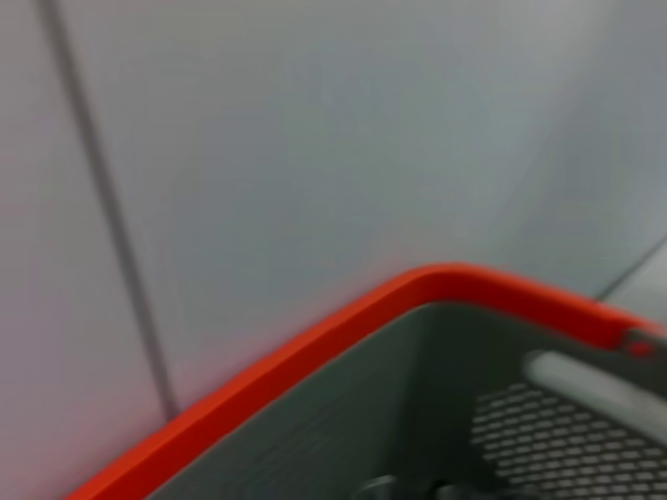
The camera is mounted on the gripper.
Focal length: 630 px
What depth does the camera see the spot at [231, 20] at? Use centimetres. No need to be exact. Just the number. 25
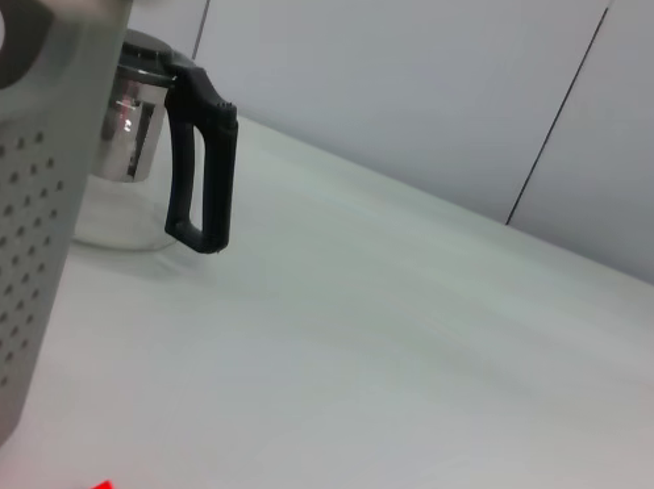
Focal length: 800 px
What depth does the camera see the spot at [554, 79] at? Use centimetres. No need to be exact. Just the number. 82
